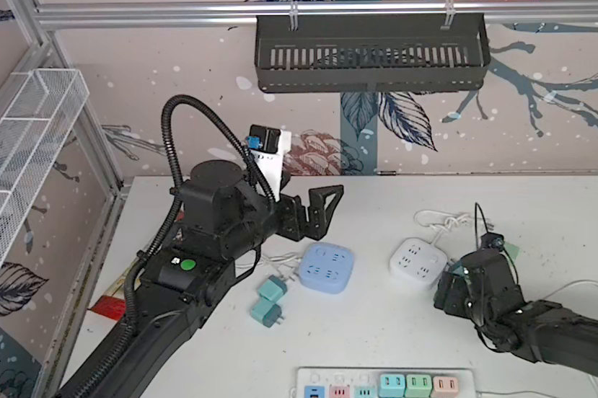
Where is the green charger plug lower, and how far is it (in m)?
(418, 386), 0.834 m
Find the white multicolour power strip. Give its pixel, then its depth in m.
(354, 393), 0.875 m
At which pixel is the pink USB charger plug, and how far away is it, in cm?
(445, 388), 83.3 cm
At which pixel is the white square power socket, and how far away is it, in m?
(423, 262), 1.044 m
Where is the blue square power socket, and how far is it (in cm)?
(328, 267), 104.2 cm
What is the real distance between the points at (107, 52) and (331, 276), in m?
0.623
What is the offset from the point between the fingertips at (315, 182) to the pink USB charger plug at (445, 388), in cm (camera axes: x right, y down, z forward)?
20.3, 32.2, 7.9
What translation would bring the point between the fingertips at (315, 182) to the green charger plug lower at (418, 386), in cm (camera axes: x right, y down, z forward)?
16.0, 31.8, 8.0
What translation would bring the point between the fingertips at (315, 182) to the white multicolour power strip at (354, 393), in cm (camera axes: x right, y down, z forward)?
6.0, 34.3, 12.1
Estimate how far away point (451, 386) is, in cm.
83.4
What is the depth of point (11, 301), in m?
0.915
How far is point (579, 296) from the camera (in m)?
1.026
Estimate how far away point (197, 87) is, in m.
1.096
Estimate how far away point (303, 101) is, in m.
1.126
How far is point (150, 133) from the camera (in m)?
1.183
